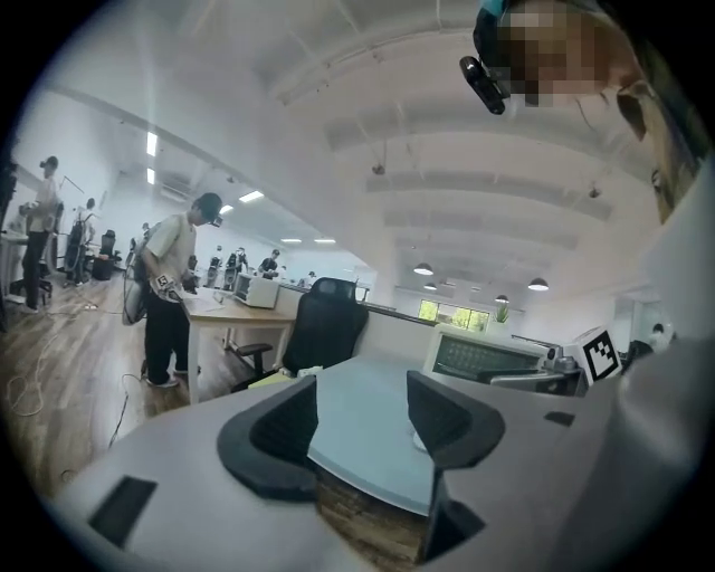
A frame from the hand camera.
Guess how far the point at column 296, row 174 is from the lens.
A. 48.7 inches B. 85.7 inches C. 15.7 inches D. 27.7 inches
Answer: B. 85.7 inches
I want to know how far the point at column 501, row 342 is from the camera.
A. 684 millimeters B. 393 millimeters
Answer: B. 393 millimeters
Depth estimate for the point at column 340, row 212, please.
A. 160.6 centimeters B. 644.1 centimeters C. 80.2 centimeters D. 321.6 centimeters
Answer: D. 321.6 centimeters
